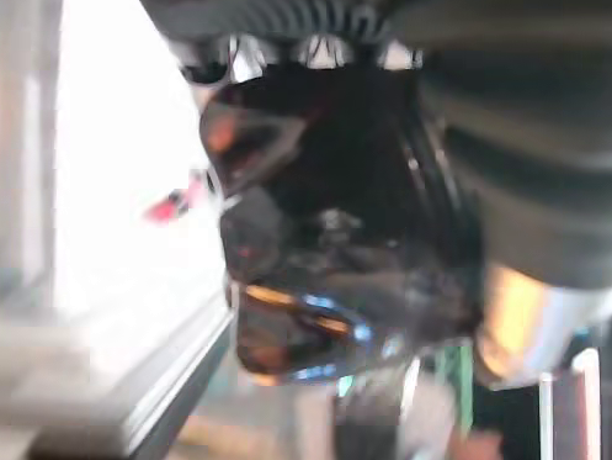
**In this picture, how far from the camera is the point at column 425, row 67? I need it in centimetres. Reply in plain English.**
About 6.2 centimeters.

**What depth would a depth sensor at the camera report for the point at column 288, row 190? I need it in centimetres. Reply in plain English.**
8.6 centimeters.

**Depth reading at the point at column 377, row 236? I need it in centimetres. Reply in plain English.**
8.1 centimeters.

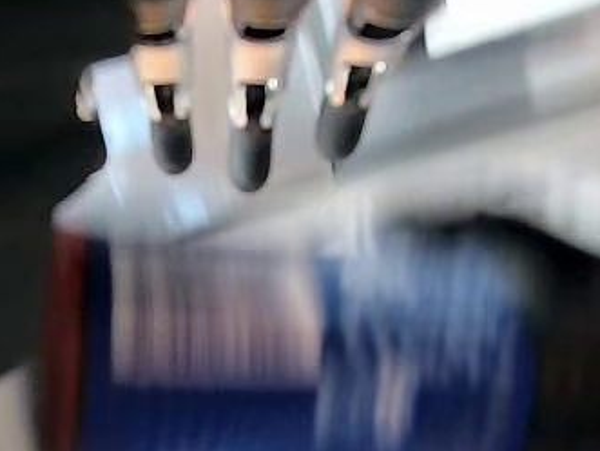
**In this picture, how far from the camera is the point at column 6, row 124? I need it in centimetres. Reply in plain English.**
About 6.0 centimeters.

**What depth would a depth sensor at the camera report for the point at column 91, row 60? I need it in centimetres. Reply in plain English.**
6.4 centimeters.

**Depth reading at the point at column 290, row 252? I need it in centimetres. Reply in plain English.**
14.3 centimeters.

